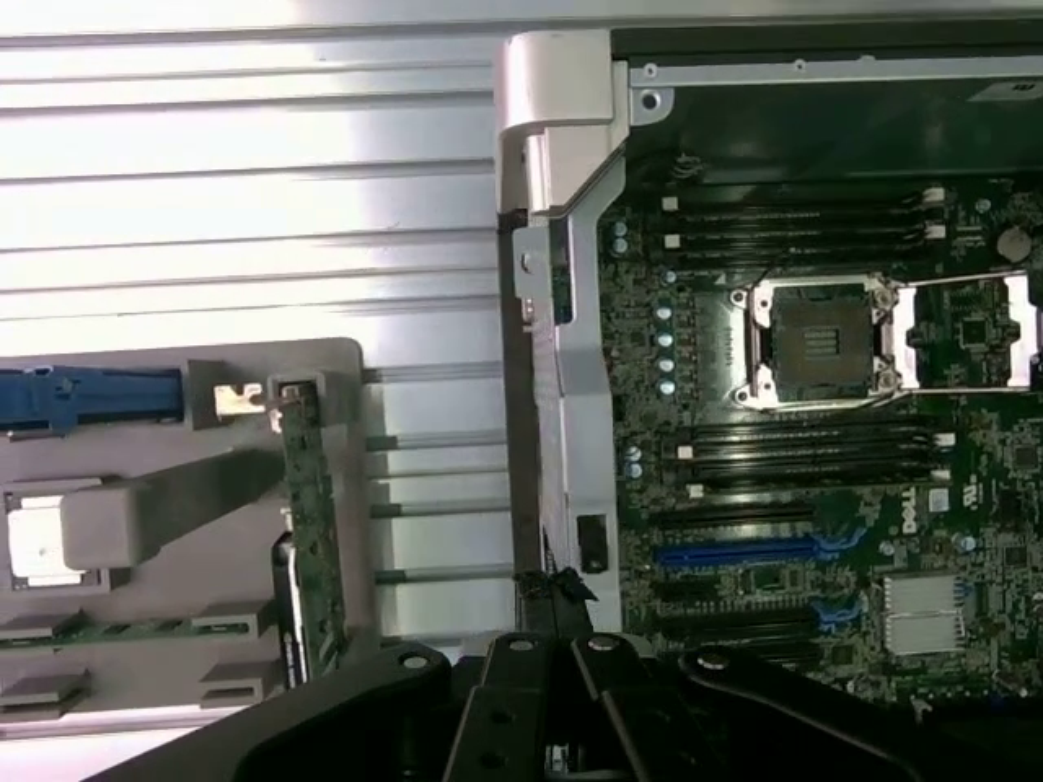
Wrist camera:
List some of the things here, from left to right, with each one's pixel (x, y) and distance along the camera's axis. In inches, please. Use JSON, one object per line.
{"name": "blue plastic connector", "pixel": [43, 399], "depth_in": 9.0}
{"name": "open computer chassis", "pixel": [771, 295], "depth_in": 14.2}
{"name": "blue plastic connector", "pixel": [800, 548], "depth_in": 14.0}
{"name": "green computer motherboard", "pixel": [828, 403], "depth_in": 14.3}

